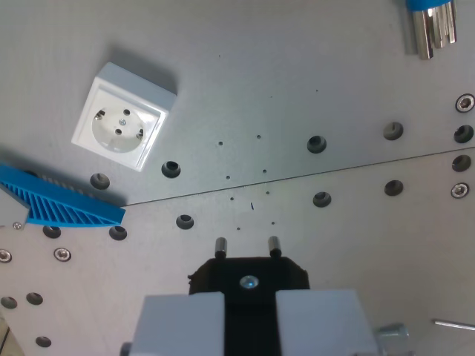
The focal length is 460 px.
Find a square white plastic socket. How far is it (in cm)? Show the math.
Pixel: (126, 110)
Edges: (103, 155), (140, 77)
Apparent span = sqrt((140 - 103)**2 + (155 - 77)**2) = 86 px
Physical span ~ 7.2 cm
Distance from the camera = focal length * physical span / apparent span = 460 * 7.2 / 86 = 38.5 cm
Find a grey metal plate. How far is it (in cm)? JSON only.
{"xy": [283, 70], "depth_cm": 39.0}
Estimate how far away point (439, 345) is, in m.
0.550
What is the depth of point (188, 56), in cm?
38.2
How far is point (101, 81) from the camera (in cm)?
34.4
